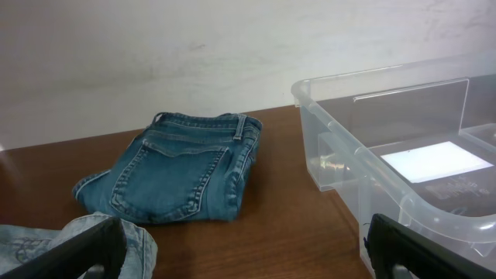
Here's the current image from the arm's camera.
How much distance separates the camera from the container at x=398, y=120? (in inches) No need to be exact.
16 inches.
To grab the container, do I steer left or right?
Right.
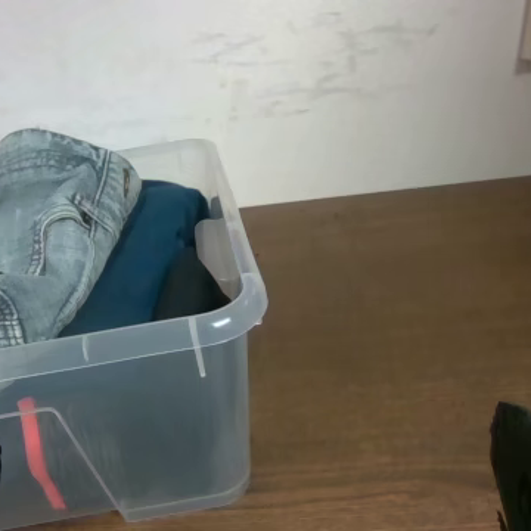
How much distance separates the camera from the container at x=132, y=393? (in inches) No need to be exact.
8 inches.
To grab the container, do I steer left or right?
Left.
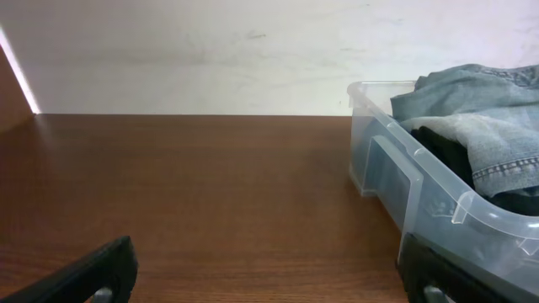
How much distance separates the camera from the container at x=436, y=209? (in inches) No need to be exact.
9 inches.
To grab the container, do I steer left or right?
Right.
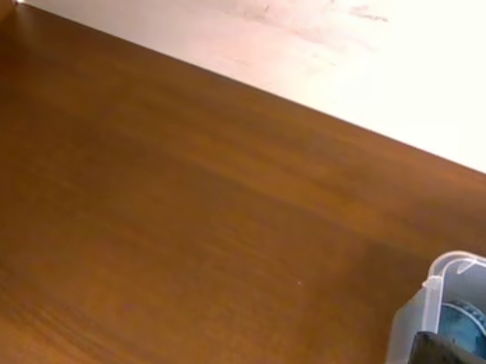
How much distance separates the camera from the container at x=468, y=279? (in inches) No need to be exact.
16 inches.
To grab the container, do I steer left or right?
Right.
